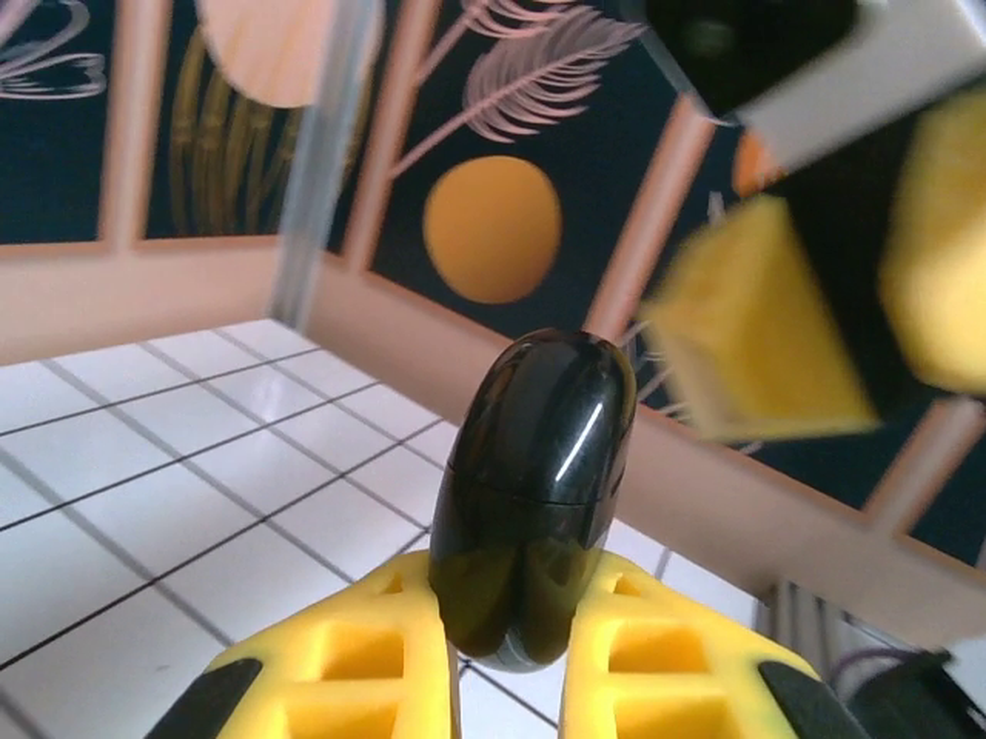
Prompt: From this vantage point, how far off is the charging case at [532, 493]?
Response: 6.8 centimeters

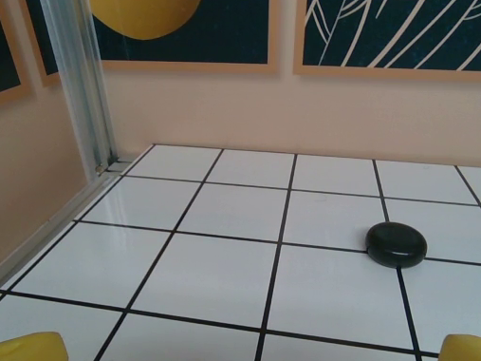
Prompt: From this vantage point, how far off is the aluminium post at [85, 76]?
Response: 47.5 centimeters

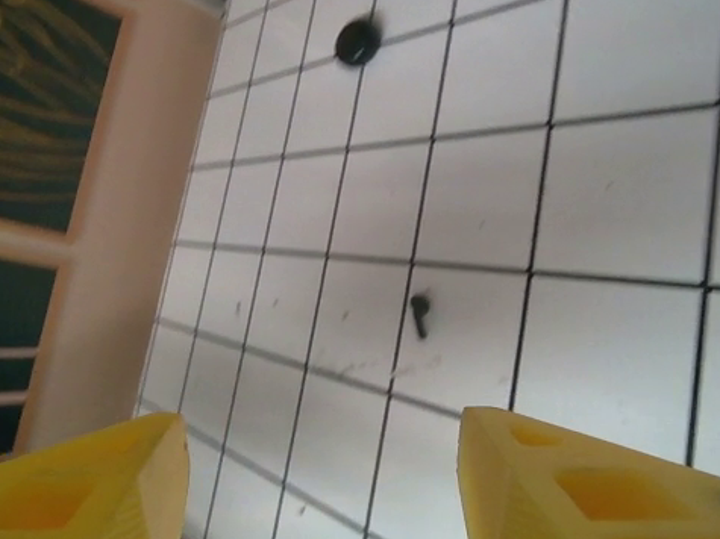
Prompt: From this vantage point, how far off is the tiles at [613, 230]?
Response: 34.9 centimeters

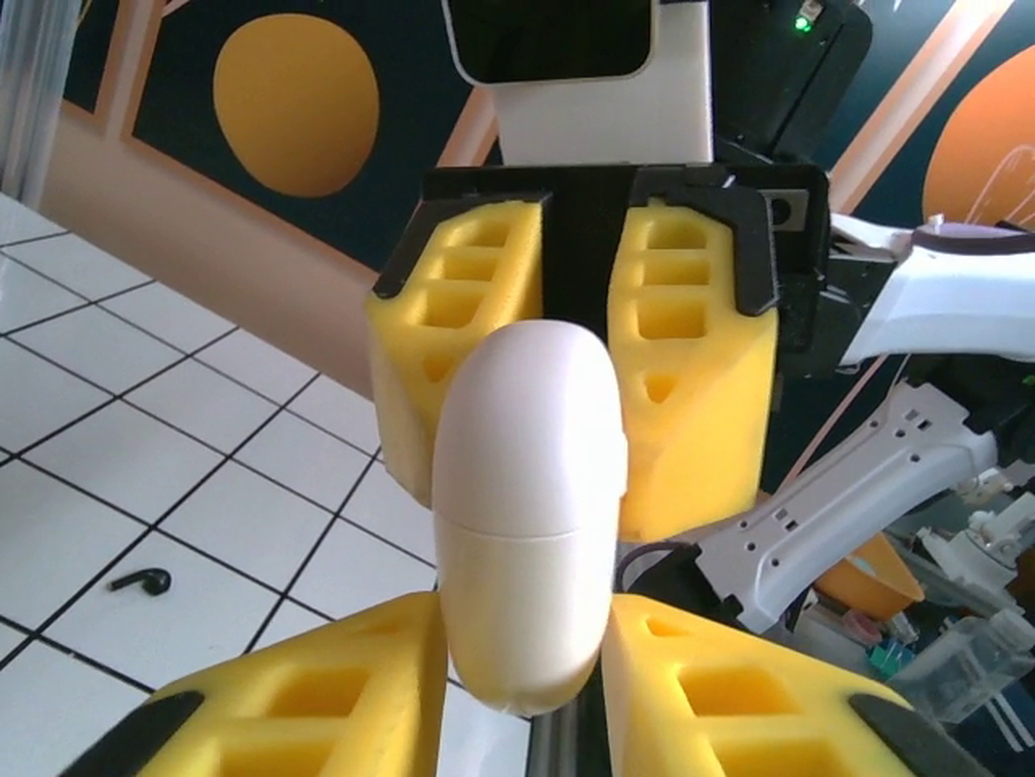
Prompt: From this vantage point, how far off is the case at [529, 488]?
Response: 6.8 centimeters

